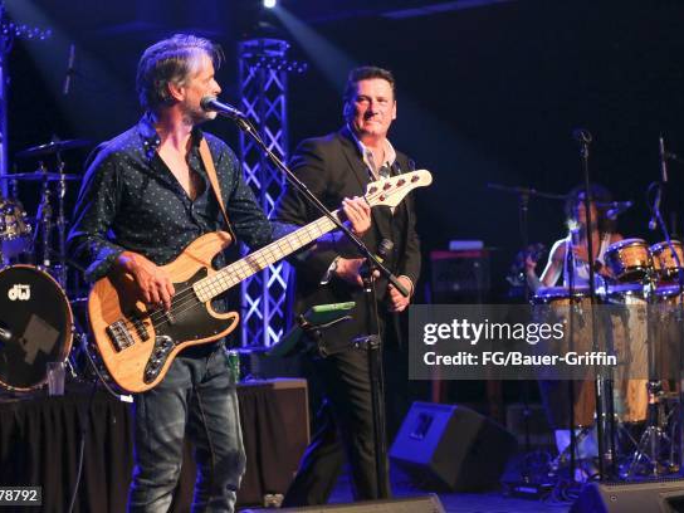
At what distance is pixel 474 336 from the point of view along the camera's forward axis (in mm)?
10066

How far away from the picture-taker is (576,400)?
26.7ft

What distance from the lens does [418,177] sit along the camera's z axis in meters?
4.92

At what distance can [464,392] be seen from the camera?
1205cm

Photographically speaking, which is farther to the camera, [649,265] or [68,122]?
[68,122]

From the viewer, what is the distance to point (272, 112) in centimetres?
1122

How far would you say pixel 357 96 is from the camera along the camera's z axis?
5.28 metres

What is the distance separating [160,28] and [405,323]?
21.5ft

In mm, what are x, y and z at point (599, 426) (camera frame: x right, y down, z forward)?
(1486, 985, 6093)

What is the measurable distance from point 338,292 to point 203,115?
120 cm

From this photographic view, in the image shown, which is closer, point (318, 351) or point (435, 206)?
point (318, 351)

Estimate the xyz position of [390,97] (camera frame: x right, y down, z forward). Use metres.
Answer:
(0.24, -0.80, 5.33)

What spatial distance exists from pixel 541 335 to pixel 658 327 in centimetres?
92

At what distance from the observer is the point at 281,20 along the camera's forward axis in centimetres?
1197

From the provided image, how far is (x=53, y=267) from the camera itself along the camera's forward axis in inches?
357

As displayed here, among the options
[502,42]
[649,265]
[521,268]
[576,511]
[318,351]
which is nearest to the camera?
[576,511]

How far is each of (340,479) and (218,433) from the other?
16.1 feet

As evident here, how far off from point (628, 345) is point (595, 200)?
120 centimetres

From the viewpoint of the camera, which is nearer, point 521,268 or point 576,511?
point 576,511

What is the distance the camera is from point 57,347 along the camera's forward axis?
24.5 ft

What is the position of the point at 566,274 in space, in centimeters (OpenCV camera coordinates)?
(184, 15, 866)

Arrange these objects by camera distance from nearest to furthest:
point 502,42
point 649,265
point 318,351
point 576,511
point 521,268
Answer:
point 576,511
point 318,351
point 649,265
point 521,268
point 502,42

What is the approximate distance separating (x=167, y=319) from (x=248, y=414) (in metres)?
3.18
